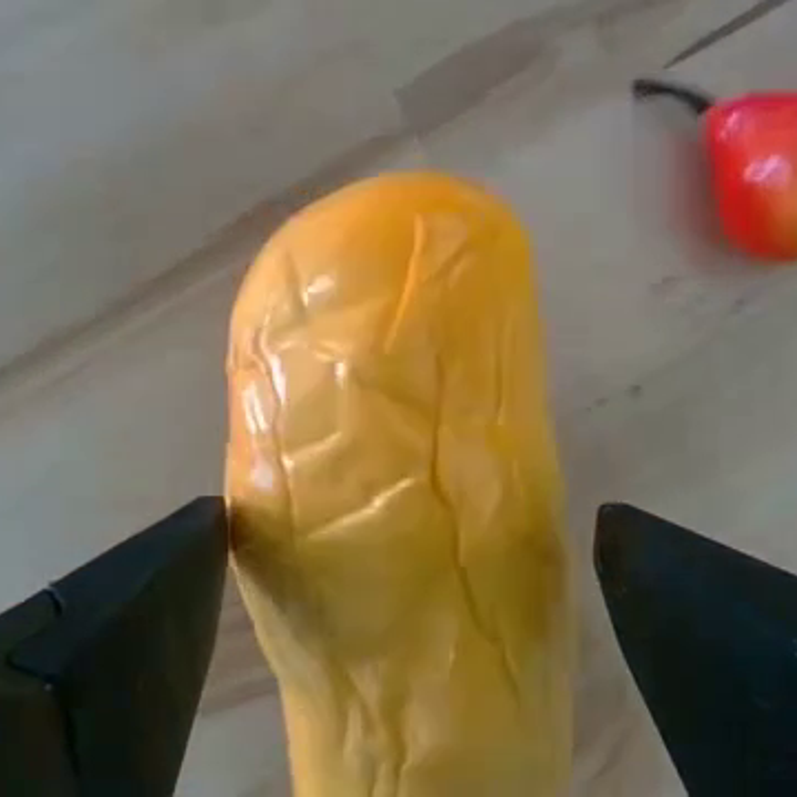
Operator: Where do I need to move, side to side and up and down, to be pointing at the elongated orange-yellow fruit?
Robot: 4 millimetres left; 13 millimetres up
